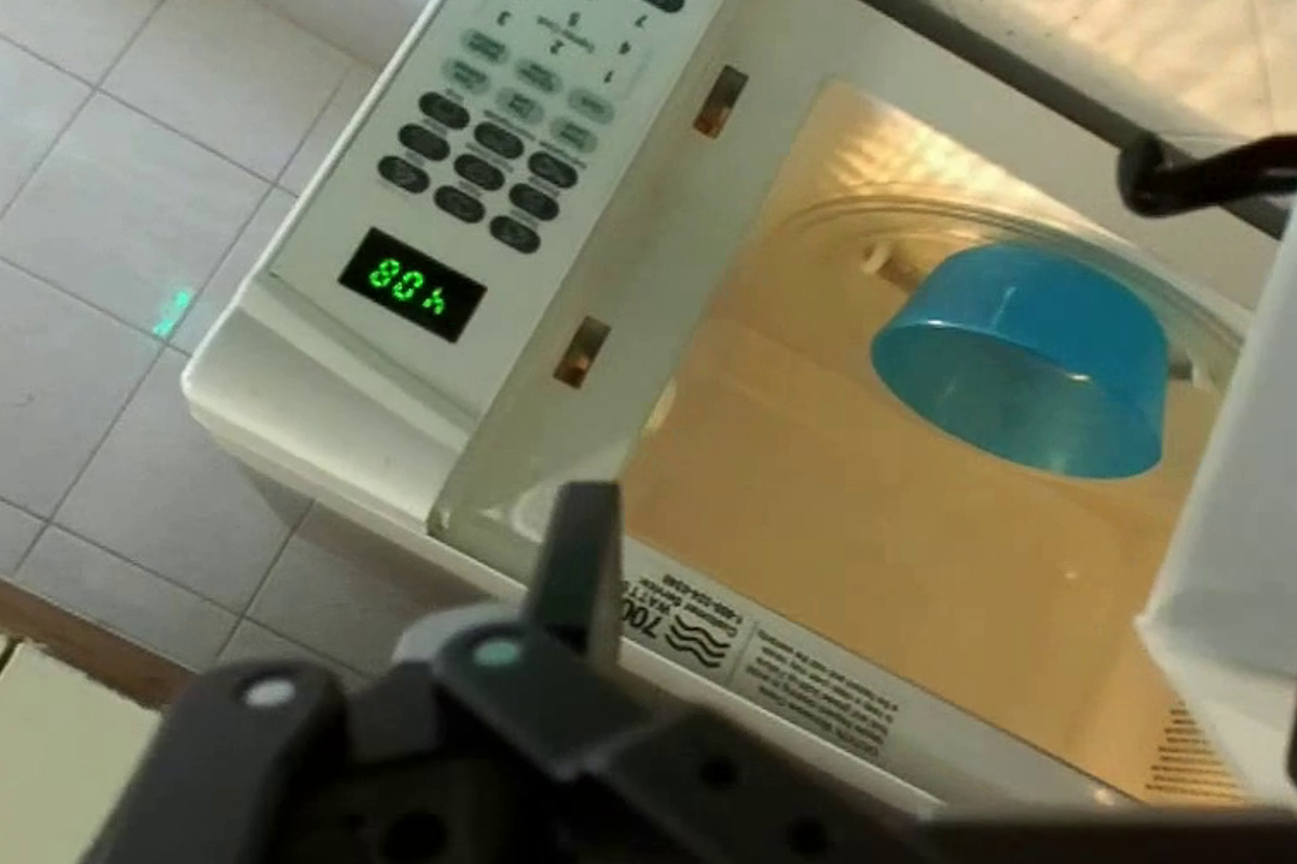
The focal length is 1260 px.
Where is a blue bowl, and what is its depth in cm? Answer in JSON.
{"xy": [1033, 361], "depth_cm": 46.7}
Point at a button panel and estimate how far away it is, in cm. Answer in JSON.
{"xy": [517, 88], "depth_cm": 39.1}
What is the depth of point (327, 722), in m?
0.104
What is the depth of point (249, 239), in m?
0.709
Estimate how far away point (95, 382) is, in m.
0.670
